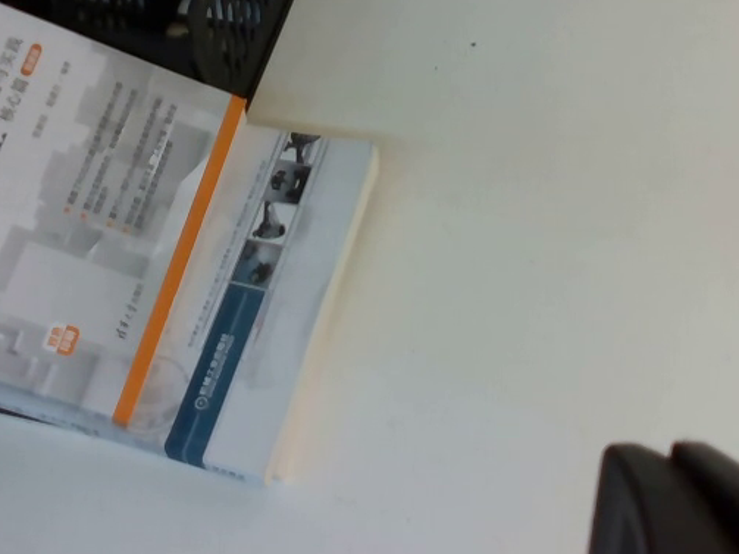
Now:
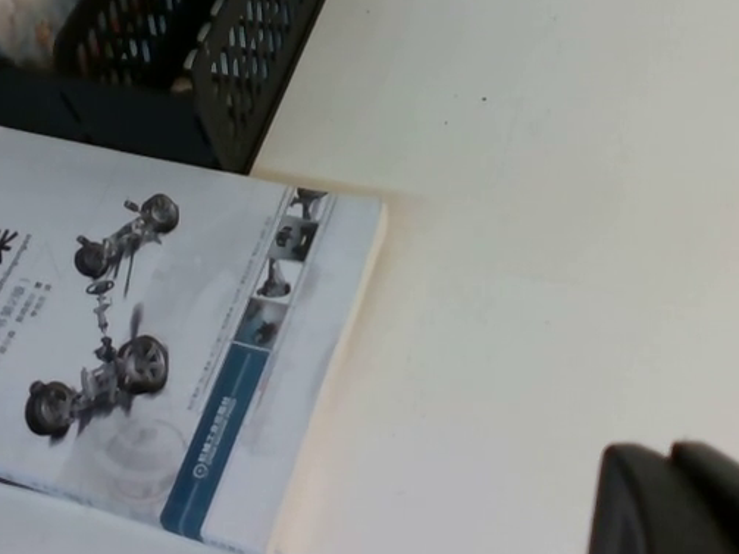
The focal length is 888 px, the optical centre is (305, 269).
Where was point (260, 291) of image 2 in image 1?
[256, 233]
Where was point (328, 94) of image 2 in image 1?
[320, 39]
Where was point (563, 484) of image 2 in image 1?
[543, 413]
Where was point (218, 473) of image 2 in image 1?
[218, 405]
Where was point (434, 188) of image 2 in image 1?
[423, 133]
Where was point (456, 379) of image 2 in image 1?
[443, 316]
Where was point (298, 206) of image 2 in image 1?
[292, 150]
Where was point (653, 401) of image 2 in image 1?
[629, 335]
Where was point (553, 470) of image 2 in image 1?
[534, 400]
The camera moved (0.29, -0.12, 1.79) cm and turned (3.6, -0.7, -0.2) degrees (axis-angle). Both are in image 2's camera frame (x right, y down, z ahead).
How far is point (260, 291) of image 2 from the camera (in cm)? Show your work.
Same point in image 1: (256, 233)
Lens distortion: small
Without the rotation = (256, 233) rotated by (-3.6, 0.7, 0.2) degrees = (267, 289)
Disparity in x = 267 − 260 = 7 px, too small to triangulate
Estimated depth ≈ 45.4 cm
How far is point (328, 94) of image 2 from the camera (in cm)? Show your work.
Same point in image 1: (320, 39)
Lens distortion: small
Without the rotation = (320, 39) rotated by (-3.6, 0.7, 0.2) degrees = (331, 98)
Disparity in y = 98 − 94 = 4 px, too small to triangulate
Estimated depth ≈ 55.1 cm
